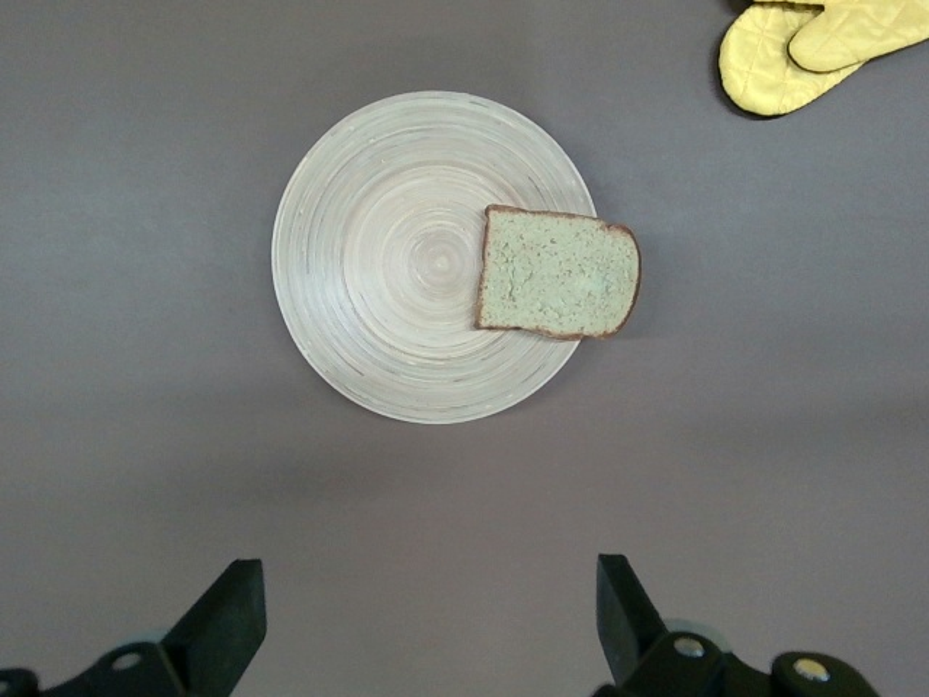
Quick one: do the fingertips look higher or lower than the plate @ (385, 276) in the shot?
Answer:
Lower
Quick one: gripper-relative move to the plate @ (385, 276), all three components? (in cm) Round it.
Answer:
Left 7 centimetres, up 10 centimetres, forward 39 centimetres
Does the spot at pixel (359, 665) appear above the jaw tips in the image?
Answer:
No
